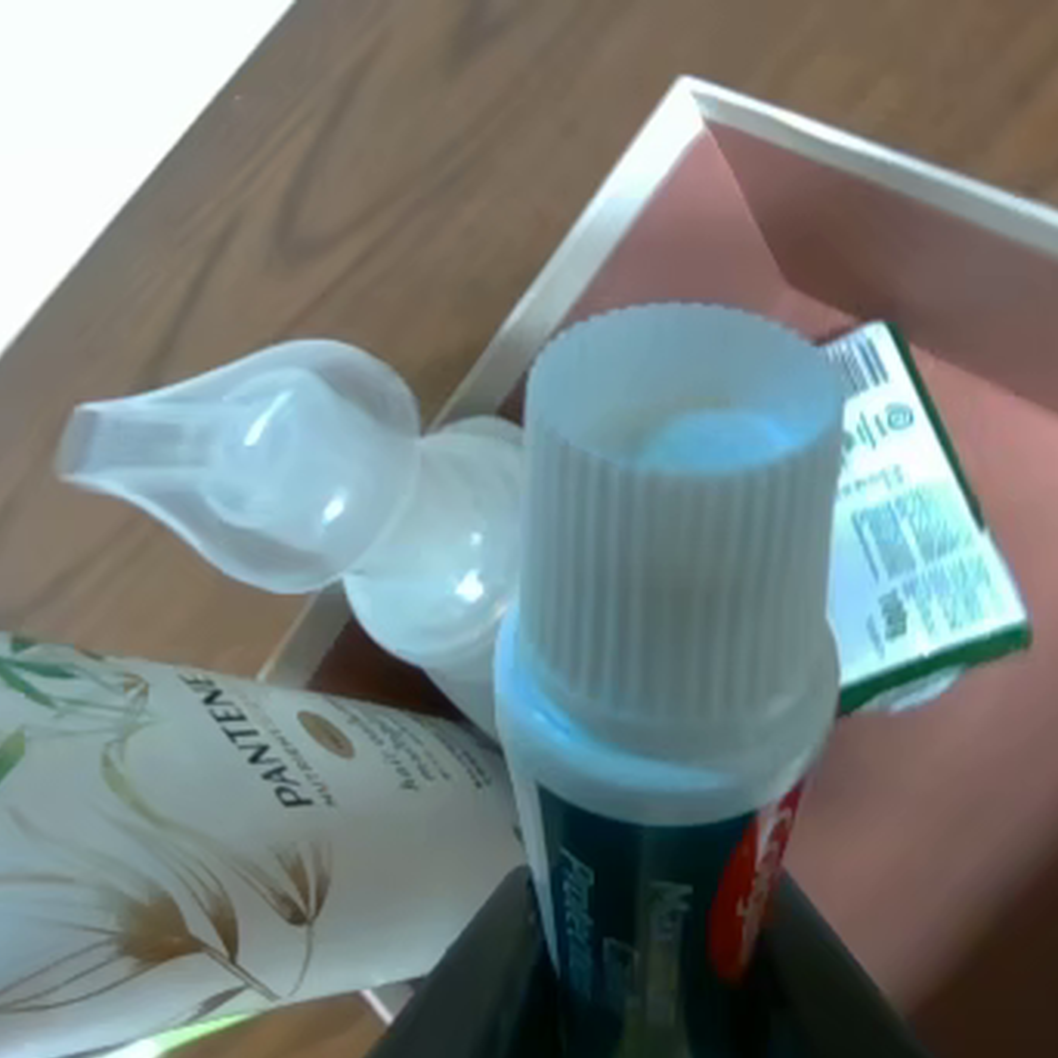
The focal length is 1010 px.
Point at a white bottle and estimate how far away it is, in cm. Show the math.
Pixel: (270, 453)
Opposite edges: (273, 588), (398, 378)
Span in the image = sqrt((398 - 273)**2 + (588 - 378)**2) = 244 px
Actual span ~ 3.5 cm
Distance from the camera = focal length * actual span / span in the image = 1010 * 3.5 / 244 = 14.5 cm
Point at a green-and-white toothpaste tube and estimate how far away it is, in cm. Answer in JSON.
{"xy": [10, 849], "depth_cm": 10.8}
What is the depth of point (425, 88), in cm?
38.8
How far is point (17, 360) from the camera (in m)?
0.44
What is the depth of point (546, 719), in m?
0.06
